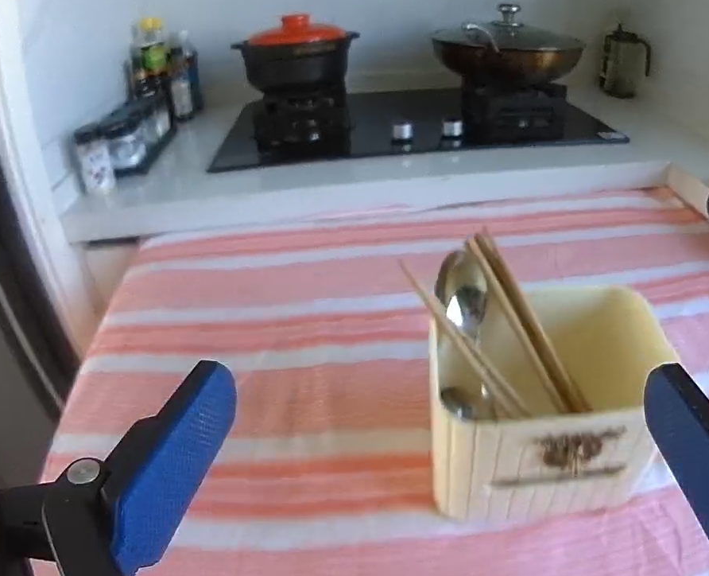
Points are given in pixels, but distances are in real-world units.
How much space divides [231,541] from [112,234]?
1.796 feet

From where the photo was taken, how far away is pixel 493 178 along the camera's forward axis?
2.295 ft

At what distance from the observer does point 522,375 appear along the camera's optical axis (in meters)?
0.35

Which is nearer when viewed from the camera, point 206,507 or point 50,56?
point 206,507

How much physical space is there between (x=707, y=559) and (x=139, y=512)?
377 millimetres

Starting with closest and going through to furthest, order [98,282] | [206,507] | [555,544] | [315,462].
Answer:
[555,544]
[206,507]
[315,462]
[98,282]

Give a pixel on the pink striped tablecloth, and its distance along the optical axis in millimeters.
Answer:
[297,351], 498 millimeters

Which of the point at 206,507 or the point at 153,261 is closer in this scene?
the point at 206,507

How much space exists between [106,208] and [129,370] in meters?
0.34

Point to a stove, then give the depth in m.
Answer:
[418, 130], 0.857 m

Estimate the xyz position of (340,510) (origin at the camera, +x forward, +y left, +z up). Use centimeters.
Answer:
(34.9, 1.6, -17.0)

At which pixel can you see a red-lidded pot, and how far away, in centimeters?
(295,49), 79.0 centimeters

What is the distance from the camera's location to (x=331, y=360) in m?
0.48

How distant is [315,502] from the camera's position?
0.36 meters

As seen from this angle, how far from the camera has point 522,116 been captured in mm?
868

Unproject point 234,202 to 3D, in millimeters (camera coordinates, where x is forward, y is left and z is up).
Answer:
(693, 177, 119)

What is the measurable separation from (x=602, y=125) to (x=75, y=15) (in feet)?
3.40

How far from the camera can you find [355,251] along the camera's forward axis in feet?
2.11

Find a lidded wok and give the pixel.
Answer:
(505,45)

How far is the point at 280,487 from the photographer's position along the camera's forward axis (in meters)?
0.37

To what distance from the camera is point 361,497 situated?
35.7cm

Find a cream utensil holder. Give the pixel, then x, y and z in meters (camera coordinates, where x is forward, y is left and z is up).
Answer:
[544,440], at (0.259, -0.106, -0.091)
